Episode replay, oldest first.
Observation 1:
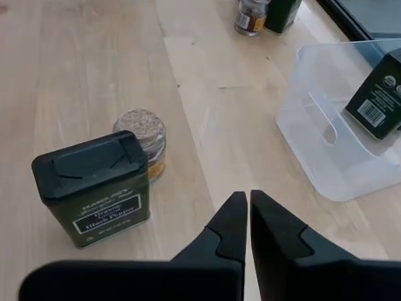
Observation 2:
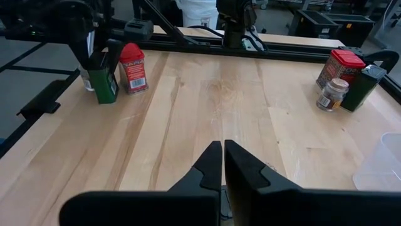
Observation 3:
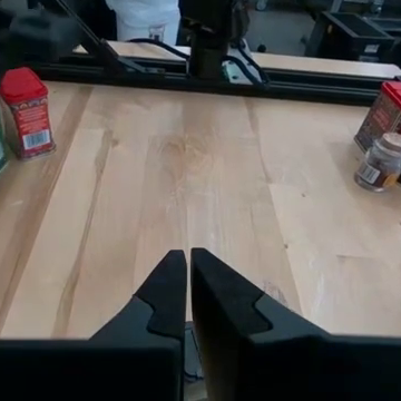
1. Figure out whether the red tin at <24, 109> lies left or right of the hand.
Left, I think.
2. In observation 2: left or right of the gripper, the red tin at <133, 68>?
Left for the red tin at <133, 68>.
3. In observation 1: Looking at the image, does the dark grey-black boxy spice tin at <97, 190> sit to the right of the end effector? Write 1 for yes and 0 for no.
0
